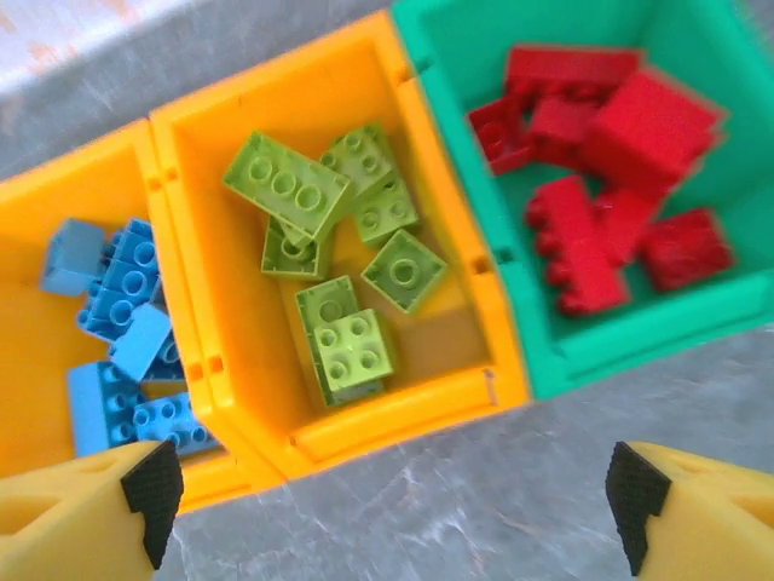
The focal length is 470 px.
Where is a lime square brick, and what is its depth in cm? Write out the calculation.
Position in the image: (406, 269)
Opposite edges: (380, 250), (430, 292)
Apparent span = sqrt((430 - 380)^2 + (292 - 250)^2) = 65 px
Real span: about 3.4 cm
Distance = focal length * real span / apparent span = 470 * 3.4 / 65 = 24.6 cm
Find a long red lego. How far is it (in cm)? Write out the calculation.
Position in the image: (498, 127)
Opposite edges: (491, 104), (518, 169)
Apparent span = sqrt((518 - 491)^2 + (169 - 104)^2) = 70 px
Real span: about 3.6 cm
Distance = focal length * real span / apparent span = 470 * 3.6 / 70 = 24.2 cm
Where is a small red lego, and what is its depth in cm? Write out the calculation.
Position in the image: (686, 251)
Opposite edges: (672, 218), (696, 281)
Apparent span = sqrt((696 - 672)^2 + (281 - 218)^2) = 67 px
Real span: about 3.1 cm
Distance = focal length * real span / apparent span = 470 * 3.1 / 67 = 21.7 cm
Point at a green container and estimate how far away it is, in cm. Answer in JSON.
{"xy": [457, 41], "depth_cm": 22.3}
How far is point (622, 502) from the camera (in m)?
0.089
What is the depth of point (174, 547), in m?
0.261
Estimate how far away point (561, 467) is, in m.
0.232
